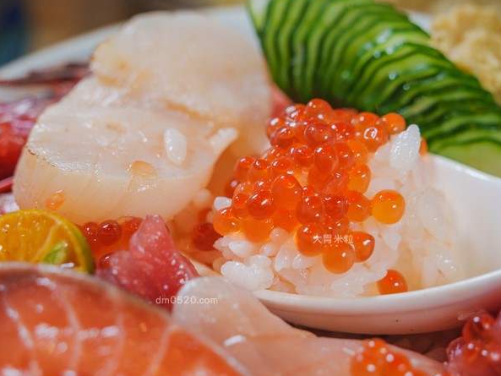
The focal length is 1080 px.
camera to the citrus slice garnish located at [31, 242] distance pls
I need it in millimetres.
Roughly 193 mm from the viewpoint.
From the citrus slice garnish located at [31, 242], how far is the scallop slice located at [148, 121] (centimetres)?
Roughly 3.7 cm.
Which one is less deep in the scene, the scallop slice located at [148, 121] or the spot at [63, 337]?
The spot at [63, 337] is closest.
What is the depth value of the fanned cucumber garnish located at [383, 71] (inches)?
Its depth is about 8.9 in.
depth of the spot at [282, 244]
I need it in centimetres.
Approximately 20.0 cm.
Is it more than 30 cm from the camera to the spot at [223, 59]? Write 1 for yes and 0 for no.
0
